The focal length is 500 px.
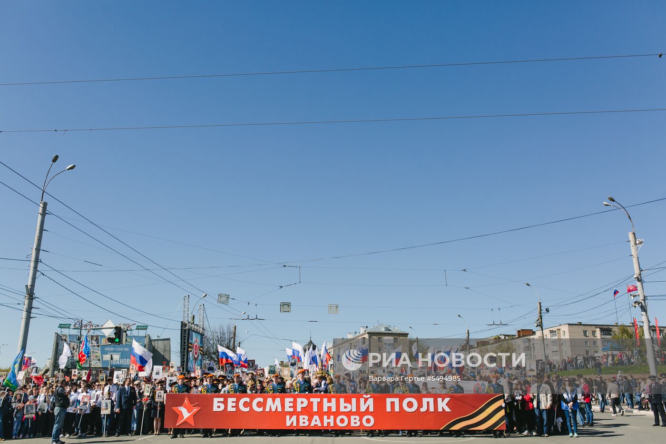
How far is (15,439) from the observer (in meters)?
16.6

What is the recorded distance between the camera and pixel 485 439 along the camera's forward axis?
50.1 ft

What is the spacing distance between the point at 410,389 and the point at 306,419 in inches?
144

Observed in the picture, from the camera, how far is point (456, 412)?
52.0ft

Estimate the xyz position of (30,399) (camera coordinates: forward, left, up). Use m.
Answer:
(17.41, 10.49, -6.15)

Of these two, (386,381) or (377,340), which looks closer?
(386,381)

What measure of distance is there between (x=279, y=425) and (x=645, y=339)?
1809 cm

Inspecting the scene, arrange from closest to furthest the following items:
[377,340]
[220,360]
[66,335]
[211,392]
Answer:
[211,392] < [377,340] < [220,360] < [66,335]

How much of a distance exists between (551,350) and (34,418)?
70.4ft

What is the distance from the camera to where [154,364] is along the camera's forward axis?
77625 millimetres

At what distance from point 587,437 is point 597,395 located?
48.7ft

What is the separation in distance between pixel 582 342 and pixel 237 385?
15241 millimetres

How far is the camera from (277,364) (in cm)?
4469

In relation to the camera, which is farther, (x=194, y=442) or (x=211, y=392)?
(x=211, y=392)

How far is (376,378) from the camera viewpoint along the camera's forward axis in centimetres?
1703

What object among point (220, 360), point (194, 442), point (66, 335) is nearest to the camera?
point (194, 442)

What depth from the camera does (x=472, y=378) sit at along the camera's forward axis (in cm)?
1705

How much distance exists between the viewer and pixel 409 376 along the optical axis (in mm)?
17156

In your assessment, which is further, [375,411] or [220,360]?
[220,360]

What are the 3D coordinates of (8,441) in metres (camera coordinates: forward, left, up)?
(15.95, 10.31, -6.98)

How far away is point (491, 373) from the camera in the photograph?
16.9 m

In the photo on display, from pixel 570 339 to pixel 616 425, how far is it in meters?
3.33

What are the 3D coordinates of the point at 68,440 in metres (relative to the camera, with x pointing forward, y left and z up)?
(15.95, 8.39, -6.95)
